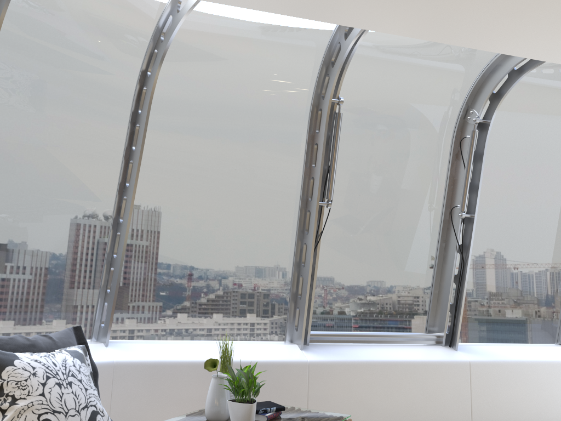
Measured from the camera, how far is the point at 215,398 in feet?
9.31

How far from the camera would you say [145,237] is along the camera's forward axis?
4.13 m

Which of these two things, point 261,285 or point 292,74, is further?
point 261,285

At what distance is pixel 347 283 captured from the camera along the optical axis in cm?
463

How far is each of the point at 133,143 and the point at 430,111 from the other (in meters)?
2.69

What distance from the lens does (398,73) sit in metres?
4.26

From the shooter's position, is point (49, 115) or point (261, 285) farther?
point (261, 285)

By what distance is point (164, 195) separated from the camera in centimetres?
413

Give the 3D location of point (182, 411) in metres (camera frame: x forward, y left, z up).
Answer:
(3.73, 0.76, -1.55)

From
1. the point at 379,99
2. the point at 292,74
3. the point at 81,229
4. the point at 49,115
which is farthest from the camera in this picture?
the point at 379,99

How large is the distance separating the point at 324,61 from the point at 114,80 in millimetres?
1698

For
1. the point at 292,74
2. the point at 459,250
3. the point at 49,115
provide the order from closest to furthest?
1. the point at 49,115
2. the point at 292,74
3. the point at 459,250

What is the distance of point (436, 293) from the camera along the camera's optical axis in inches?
190

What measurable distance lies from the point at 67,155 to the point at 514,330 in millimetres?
4659

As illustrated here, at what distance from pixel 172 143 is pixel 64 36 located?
112 centimetres

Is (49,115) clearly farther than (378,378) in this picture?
No

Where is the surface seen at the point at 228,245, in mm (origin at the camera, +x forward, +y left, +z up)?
(4312, 460, -314)

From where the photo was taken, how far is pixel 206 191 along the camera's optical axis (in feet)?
13.8

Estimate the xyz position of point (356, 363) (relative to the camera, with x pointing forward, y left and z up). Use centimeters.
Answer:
(415, -65, -131)

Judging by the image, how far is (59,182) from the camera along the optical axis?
3671 millimetres

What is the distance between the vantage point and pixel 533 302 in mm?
5158

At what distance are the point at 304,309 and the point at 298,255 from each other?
49 cm

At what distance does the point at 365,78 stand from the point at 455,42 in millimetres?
1037
